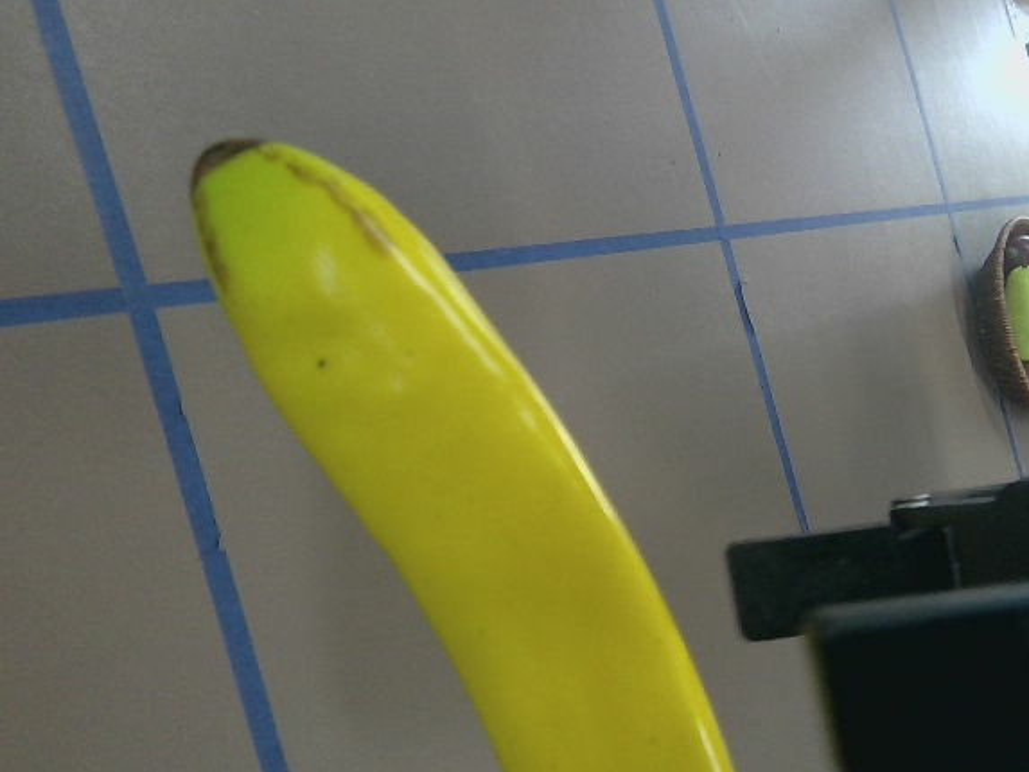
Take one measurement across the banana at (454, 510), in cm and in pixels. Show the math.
Actual span: about 3.3 cm
Edges: (385, 551), (571, 442)
Span in pixels = sqrt((571 - 385)^2 + (551 - 442)^2) = 216 px
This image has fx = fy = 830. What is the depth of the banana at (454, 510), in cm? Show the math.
Depth = focal length * actual span / span in pixels = 830 * 3.3 / 216 = 12.7 cm
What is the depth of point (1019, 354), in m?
0.826
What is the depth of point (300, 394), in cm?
12.4
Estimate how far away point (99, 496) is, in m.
0.308
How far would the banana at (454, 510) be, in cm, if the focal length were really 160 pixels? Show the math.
Depth = focal length * actual span / span in pixels = 160 * 3.3 / 216 = 2.4 cm
